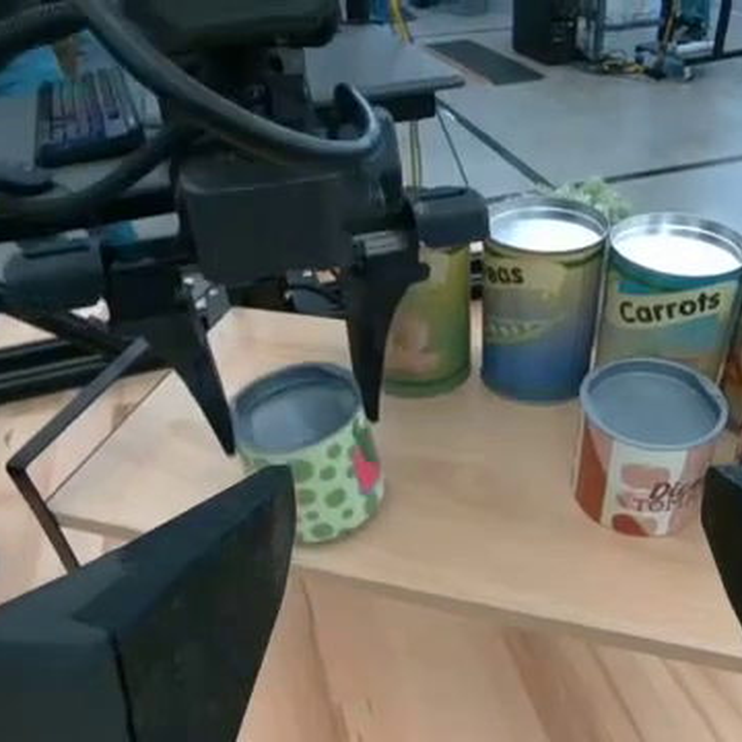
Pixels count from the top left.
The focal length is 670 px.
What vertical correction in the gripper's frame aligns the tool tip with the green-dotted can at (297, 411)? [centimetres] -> The up/down move of the end effector in its own frame that lines it up with the green-dotted can at (297, 411) is 6.7 cm down.
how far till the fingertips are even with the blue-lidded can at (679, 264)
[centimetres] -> The forward offset of the blue-lidded can at (679, 264) from the gripper's fingertips along the gripper's axis is 21.9 cm.
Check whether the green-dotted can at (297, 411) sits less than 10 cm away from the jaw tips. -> No.
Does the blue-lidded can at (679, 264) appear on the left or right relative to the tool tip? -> Measured against the claw, the blue-lidded can at (679, 264) lies right.
